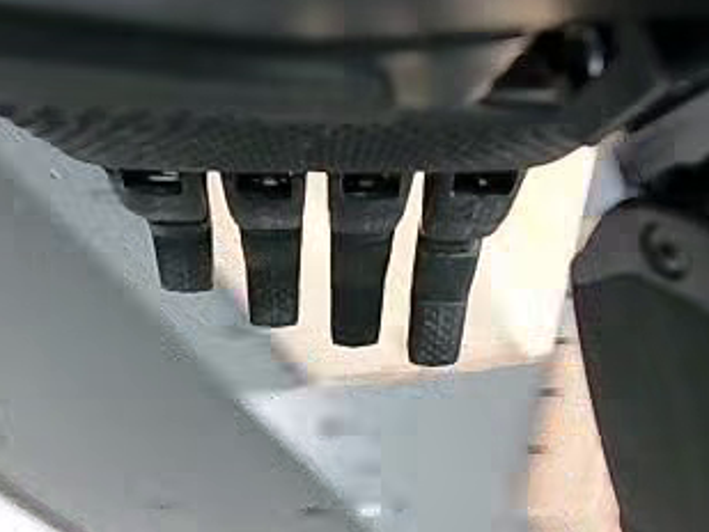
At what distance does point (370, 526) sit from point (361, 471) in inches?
1.27

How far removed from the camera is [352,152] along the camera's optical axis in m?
0.079

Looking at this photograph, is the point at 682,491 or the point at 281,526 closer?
the point at 682,491

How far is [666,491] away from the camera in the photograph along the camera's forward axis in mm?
79

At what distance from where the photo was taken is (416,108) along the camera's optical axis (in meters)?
0.066

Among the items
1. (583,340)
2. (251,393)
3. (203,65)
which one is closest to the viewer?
(203,65)

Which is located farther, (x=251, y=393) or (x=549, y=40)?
(x=251, y=393)

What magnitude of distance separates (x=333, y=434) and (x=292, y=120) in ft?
1.037

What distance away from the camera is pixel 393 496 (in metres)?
0.404

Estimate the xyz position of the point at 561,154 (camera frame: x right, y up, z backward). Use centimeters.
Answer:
(2.1, 1.1, -7.5)

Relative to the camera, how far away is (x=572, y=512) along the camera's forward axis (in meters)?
0.550

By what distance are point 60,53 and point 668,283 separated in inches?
2.25

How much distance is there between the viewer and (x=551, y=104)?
6.6cm

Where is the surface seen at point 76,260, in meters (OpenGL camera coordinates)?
(-0.113, 0.002, -0.280)

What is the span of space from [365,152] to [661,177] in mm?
29

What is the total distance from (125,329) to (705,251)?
277 mm

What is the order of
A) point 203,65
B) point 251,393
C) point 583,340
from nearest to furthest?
point 203,65 → point 583,340 → point 251,393

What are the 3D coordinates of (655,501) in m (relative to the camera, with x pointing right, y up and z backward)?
(0.035, -0.028, -0.081)

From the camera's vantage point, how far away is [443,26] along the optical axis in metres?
0.058

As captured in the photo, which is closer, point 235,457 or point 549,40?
point 549,40

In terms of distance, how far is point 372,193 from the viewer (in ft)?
0.345

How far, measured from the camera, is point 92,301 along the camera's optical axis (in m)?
0.297
